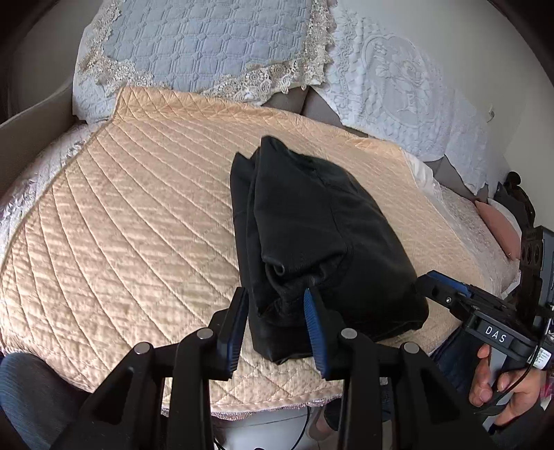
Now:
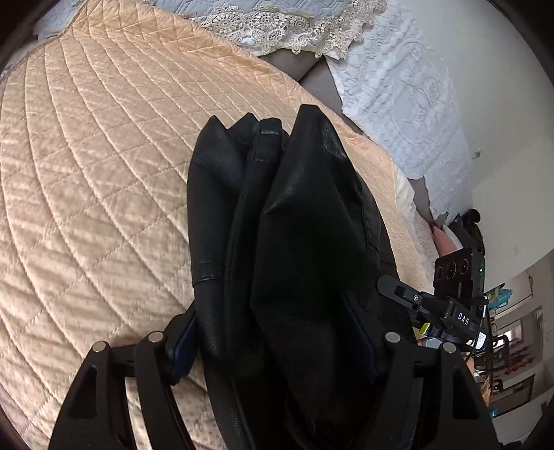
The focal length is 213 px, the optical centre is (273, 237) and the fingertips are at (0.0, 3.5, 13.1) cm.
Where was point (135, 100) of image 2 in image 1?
[190, 155]
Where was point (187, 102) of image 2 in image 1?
[221, 150]
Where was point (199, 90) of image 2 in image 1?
[226, 141]
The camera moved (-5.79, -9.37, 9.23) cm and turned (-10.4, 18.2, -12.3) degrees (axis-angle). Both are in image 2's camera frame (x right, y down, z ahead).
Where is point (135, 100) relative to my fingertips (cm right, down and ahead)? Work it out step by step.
Same point in image 1: (190, 155)
Lens distortion: too large to triangulate
Estimated depth ≈ 13.5 cm
Right of the camera ≈ -12.9 cm
Down from the camera ≈ -12.8 cm
From the fingertips = (right, down, depth) - fingertips = (-12.9, -12.8, 13.5) - (0.0, 3.5, 13.1) = (-12.9, -16.3, 0.4) cm
Would the fingertips close on that exact spot? no
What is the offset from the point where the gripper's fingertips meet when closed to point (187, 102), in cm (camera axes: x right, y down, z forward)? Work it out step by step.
Same point in image 1: (221, 150)
Lens distortion: too large to triangulate
Estimated depth ≈ 18.1 cm
Right of the camera ≈ -9.3 cm
Down from the camera ≈ -14.5 cm
From the fingertips = (right, down, depth) - fingertips = (-9.3, -14.5, 18.1) - (0.0, 3.5, 13.1) = (-9.3, -18.0, 5.0) cm
Would the fingertips close on that exact spot? no
